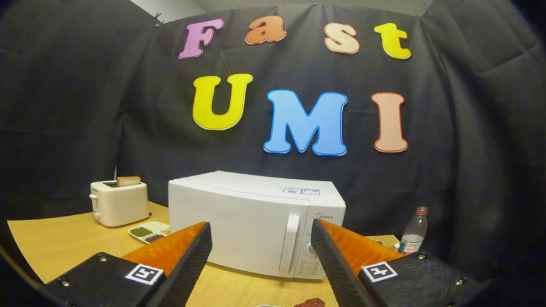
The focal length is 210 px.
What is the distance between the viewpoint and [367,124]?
2.544 ft

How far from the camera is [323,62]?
829 mm

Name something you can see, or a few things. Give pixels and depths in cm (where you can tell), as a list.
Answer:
- white microwave (251,226): 38.7 cm
- wooden table (56,241)
- clear plastic bottle (413,232)
- white toaster (118,202): 51.6 cm

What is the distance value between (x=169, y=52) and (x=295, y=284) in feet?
4.505

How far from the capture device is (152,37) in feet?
3.329

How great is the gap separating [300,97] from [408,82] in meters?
0.536

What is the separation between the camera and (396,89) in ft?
2.518

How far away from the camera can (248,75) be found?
888mm

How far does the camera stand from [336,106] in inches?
31.52

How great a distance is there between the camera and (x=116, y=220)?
19.77 inches

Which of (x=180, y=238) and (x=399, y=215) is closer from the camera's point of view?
(x=180, y=238)

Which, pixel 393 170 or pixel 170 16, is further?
pixel 170 16

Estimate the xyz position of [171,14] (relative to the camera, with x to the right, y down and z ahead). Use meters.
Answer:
(-1.074, -1.696, 1.506)

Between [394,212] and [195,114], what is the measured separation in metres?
1.025

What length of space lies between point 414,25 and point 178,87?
1.445 meters

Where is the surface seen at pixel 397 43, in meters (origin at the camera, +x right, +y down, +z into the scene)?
(0.662, -0.640, 0.783)

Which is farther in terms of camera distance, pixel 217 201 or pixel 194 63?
pixel 194 63

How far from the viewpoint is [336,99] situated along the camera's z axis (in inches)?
31.63
